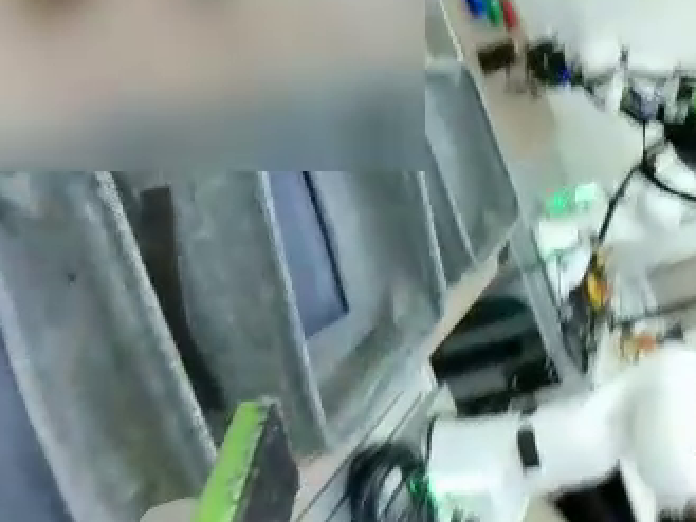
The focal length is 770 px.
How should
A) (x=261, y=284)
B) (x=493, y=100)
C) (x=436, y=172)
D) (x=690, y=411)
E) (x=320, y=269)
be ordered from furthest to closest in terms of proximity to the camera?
(x=493, y=100), (x=690, y=411), (x=436, y=172), (x=320, y=269), (x=261, y=284)

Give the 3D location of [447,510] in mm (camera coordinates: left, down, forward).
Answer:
(-124, 333, 981)

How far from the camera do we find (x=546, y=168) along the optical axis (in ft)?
8.026

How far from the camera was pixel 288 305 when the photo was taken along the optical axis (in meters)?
0.401

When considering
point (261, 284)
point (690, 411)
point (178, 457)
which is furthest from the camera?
point (690, 411)

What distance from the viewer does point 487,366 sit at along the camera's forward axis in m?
2.355

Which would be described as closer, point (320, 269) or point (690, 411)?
point (320, 269)

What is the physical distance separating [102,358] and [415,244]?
361 mm

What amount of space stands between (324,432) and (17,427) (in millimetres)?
164

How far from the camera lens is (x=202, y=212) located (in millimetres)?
402

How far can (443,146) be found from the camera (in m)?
1.007

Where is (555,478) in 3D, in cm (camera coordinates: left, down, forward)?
(-26.1, 28.6, 94.4)

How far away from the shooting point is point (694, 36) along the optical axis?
10.410 ft

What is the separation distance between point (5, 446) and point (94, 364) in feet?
0.204

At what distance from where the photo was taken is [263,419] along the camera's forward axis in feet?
0.437

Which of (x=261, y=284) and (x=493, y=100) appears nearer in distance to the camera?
(x=261, y=284)

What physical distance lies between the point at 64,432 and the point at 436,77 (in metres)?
0.754

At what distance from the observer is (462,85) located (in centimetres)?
98.1

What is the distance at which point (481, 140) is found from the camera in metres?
0.992

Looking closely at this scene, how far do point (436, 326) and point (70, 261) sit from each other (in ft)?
1.159

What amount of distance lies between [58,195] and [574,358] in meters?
1.983

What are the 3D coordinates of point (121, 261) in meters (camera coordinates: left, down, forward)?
(0.106, 0.001, 0.348)

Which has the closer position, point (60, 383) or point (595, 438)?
point (60, 383)
